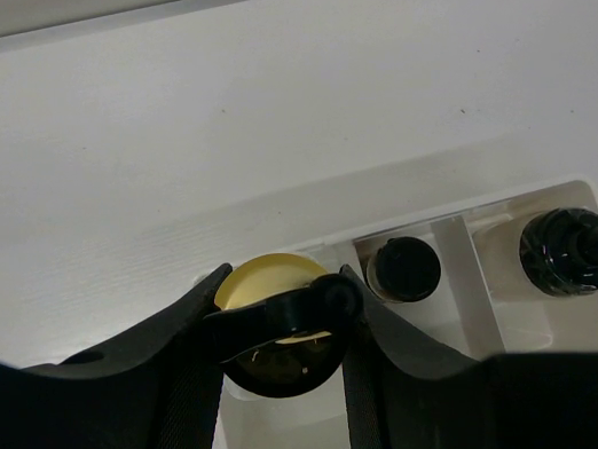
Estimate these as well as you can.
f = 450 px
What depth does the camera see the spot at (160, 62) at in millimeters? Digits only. 408
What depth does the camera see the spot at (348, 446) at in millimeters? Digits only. 307
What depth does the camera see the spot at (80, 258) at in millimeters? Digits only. 375
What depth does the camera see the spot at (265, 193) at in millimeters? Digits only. 394
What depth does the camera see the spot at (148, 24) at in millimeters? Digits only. 414
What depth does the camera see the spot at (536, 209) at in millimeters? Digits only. 334
